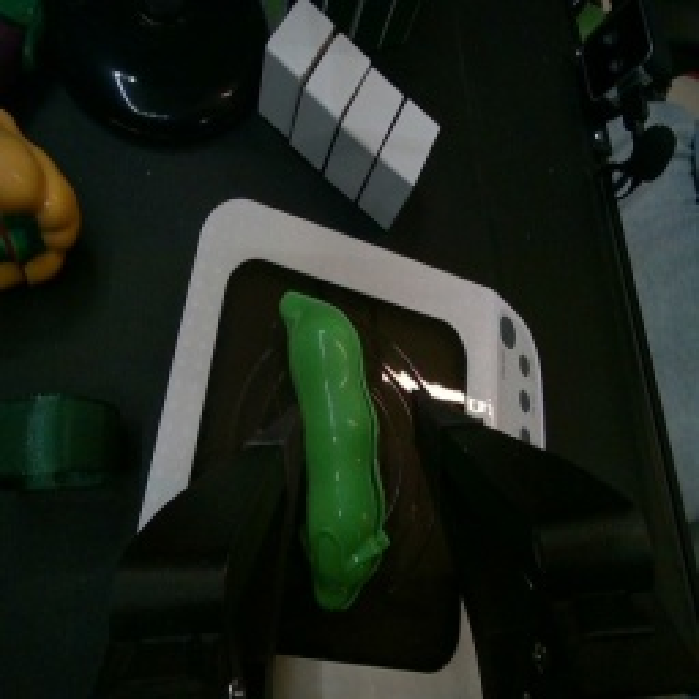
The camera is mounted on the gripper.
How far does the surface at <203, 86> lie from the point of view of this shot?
Somewhere near 23.8 centimeters.
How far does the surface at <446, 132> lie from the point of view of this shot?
Somewhere near 31.3 centimeters.
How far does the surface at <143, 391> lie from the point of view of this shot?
Somewhere near 20.6 centimeters.
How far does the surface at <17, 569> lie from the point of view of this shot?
Somewhere near 17.8 centimeters.
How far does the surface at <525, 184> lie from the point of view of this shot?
Somewhere near 32.8 centimeters.
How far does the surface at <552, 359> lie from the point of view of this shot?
Somewhere near 30.2 centimeters.
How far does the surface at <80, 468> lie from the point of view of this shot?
I'd estimate 15.4 centimeters.
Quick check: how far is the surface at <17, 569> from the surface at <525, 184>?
Roughly 35.4 centimeters.
